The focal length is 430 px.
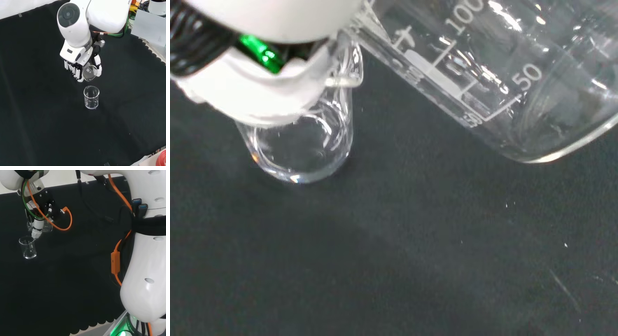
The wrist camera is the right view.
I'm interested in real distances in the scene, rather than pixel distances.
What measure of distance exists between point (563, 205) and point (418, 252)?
10.0cm

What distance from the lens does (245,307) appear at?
22.6 centimetres

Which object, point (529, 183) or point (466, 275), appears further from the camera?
point (529, 183)

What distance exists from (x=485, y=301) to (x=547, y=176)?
0.094 metres

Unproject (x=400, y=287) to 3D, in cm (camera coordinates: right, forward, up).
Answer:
(0.3, 23.9, -6.6)

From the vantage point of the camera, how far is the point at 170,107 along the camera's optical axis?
0.273 m

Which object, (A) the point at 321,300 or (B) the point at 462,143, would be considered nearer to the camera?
(A) the point at 321,300

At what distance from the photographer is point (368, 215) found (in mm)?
256

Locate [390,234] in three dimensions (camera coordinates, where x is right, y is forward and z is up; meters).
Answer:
(-0.003, 0.252, -0.039)

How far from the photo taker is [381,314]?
232 mm

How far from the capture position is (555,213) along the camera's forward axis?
0.270 m

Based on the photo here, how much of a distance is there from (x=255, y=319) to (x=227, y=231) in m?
0.051

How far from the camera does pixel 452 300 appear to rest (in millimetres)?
239

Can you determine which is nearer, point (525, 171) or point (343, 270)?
point (343, 270)

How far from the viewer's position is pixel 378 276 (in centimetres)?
24.1

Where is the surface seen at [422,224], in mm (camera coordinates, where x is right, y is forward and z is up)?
(16, 257, -34)

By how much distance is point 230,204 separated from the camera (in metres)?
0.250

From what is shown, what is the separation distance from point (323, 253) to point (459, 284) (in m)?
0.079

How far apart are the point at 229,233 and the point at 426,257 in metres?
0.112

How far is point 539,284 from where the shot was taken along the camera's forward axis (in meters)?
0.249

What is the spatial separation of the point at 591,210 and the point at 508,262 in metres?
0.068
